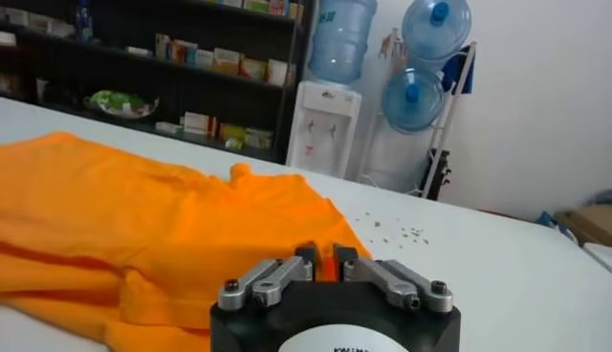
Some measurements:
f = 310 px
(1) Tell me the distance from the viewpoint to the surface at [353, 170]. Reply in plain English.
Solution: Approximately 67.5 inches.
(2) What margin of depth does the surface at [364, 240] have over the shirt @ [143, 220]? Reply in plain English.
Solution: The gap is 2.2 inches.
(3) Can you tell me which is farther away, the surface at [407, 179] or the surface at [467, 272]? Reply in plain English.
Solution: Looks like the surface at [407, 179].
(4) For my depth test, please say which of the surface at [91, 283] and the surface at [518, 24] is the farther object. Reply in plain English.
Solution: That's the surface at [518, 24].
